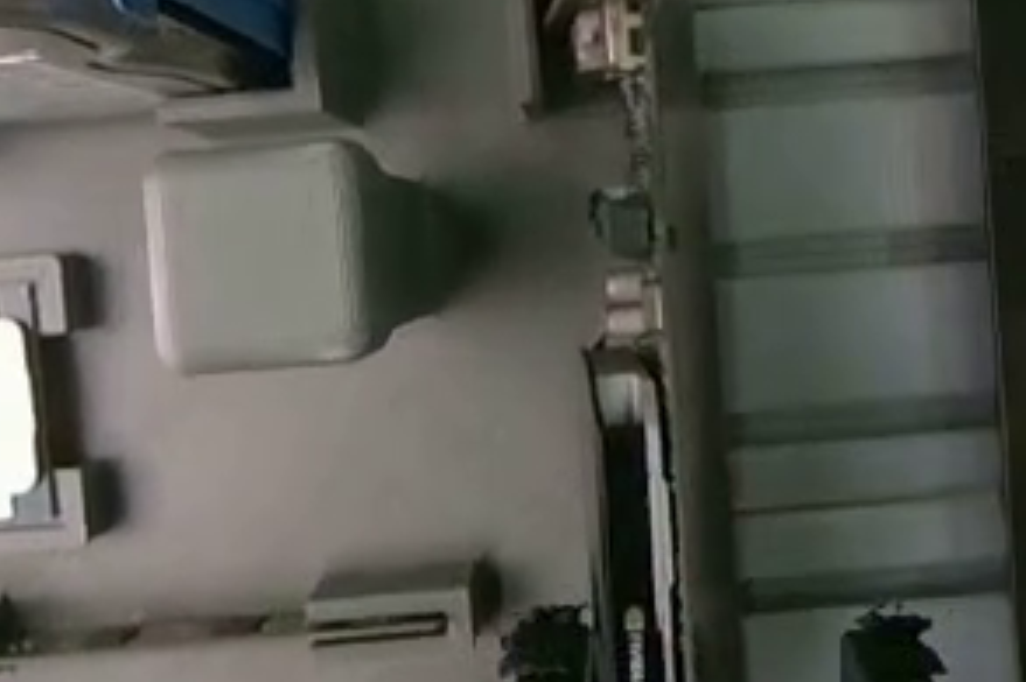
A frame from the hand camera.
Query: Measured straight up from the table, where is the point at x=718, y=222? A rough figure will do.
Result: 0.00 metres
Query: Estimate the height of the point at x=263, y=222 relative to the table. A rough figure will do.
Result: 0.15 metres
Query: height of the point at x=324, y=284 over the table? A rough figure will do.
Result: 0.15 metres
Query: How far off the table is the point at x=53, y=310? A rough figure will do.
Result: 0.02 metres
